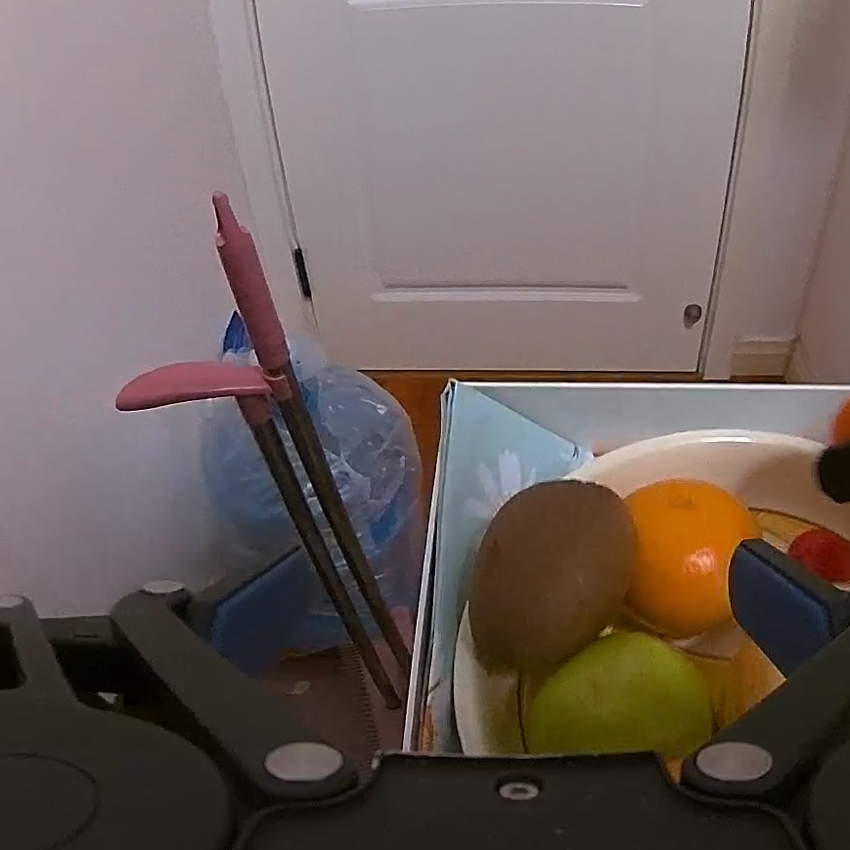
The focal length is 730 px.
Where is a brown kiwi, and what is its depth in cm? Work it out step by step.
Location: (554, 562)
Endpoints: (476, 554), (624, 596)
Size in pixels = √((624 - 476)² + (596 - 554)²) = 154 px
True size ≈ 4.6 cm
Distance = focal length · true size / size in pixels = 730 · 4.6 / 154 = 21.8 cm
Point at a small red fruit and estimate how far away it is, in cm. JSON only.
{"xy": [847, 562], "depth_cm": 24.3}
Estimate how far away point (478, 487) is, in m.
0.27
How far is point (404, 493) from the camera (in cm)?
86.3
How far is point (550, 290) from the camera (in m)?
1.34
